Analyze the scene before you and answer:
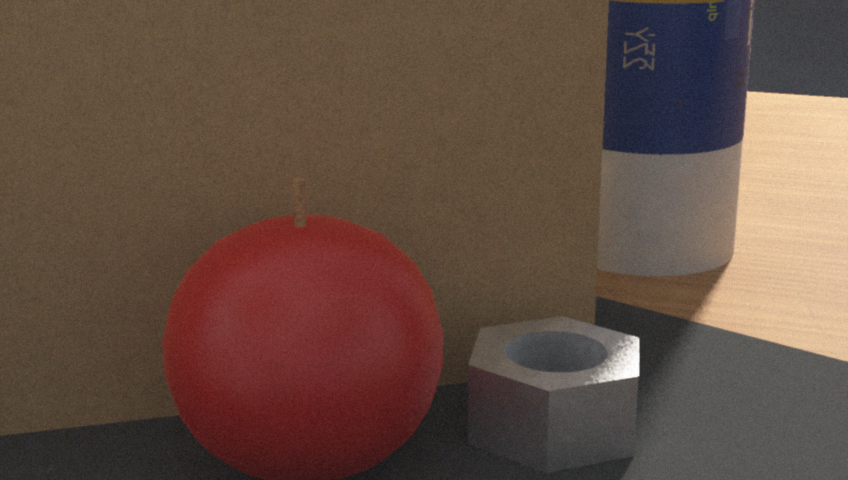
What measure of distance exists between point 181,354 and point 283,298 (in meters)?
0.026

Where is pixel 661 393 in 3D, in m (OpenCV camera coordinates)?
(0.060, 0.039, 0.329)

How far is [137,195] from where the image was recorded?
11.72 inches

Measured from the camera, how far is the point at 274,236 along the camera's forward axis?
0.892 ft

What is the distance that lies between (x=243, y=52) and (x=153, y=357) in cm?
7.7

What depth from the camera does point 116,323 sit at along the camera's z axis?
0.306 m

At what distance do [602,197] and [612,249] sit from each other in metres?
0.017

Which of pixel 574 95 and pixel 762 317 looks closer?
pixel 574 95

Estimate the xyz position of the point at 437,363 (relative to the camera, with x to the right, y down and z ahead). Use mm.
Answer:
(3, 27, 278)

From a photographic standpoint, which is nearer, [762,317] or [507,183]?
[507,183]

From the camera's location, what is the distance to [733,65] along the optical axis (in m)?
0.399

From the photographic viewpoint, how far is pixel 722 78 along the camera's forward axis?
397 mm

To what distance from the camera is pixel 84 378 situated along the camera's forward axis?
1.011ft

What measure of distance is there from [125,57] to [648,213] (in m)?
0.184

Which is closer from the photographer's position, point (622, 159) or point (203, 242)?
point (203, 242)

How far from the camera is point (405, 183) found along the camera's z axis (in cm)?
31.4

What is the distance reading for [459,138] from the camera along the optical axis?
1.029ft
